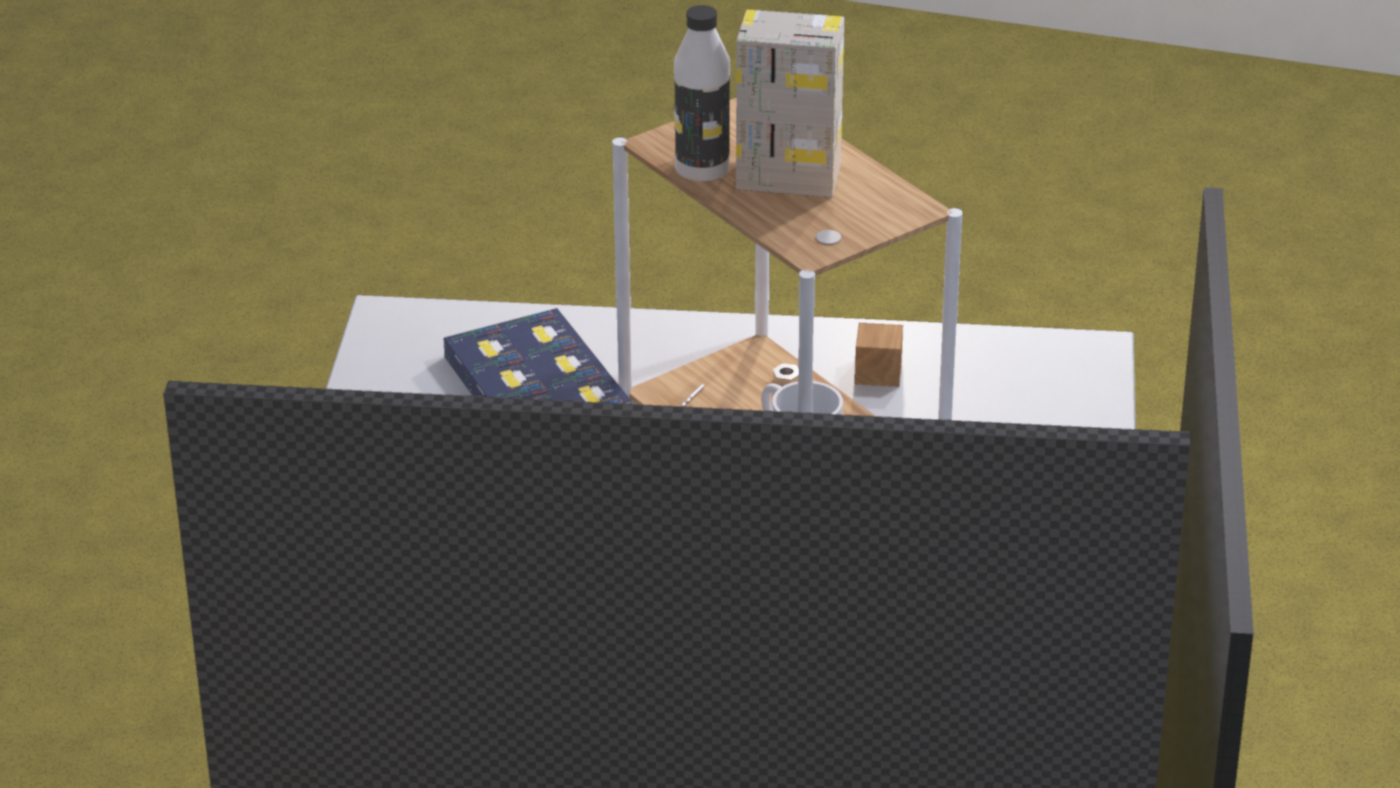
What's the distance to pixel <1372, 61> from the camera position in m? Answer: 5.73
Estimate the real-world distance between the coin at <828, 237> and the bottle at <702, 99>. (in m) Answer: 0.19
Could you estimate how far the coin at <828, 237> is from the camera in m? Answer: 3.17
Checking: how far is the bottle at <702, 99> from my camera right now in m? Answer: 3.21
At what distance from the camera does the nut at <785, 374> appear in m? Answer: 3.51
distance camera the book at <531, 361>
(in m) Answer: 3.51
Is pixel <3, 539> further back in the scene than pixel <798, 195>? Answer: Yes
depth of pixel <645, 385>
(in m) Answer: 3.50
